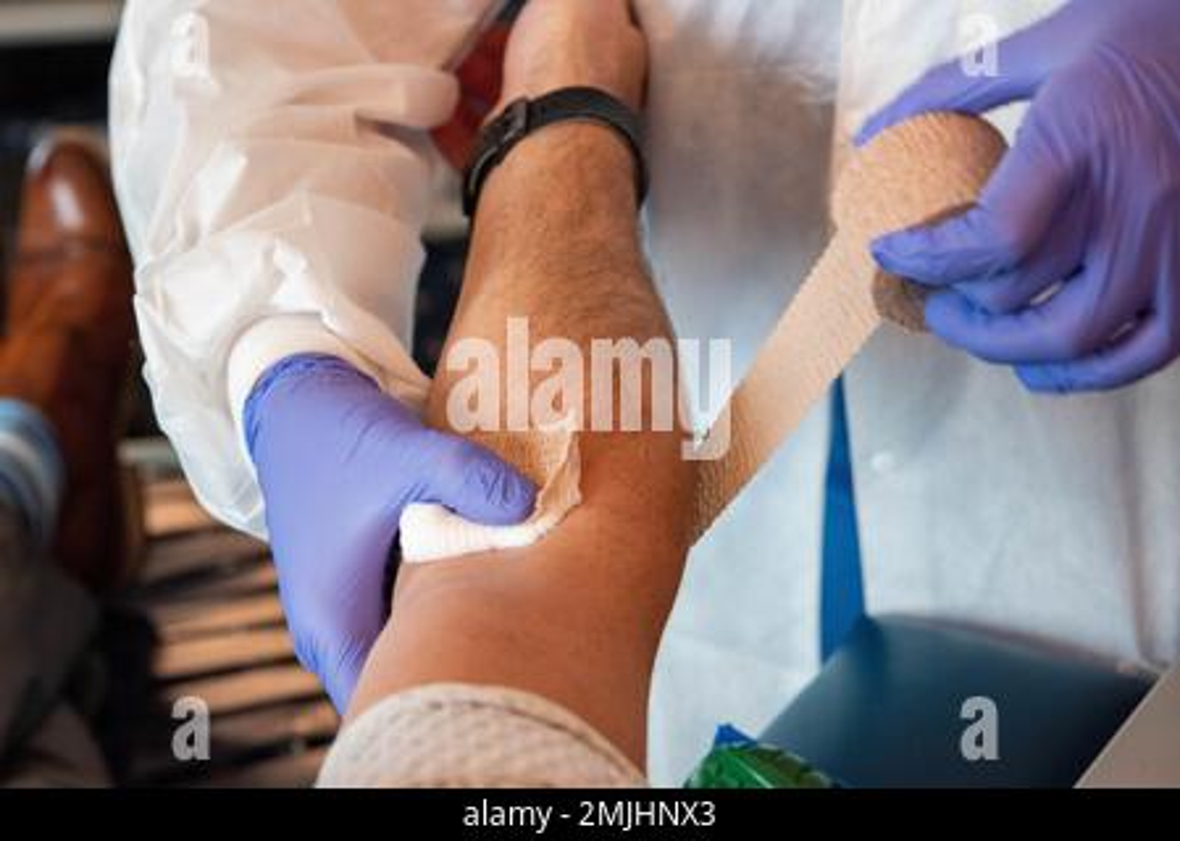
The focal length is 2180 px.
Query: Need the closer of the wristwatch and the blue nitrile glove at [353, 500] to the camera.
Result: blue nitrile glove
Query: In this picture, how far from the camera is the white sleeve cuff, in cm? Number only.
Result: 82.1
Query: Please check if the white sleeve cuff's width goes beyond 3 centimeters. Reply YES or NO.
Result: YES
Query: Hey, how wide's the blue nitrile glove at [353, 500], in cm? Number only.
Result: 11.9
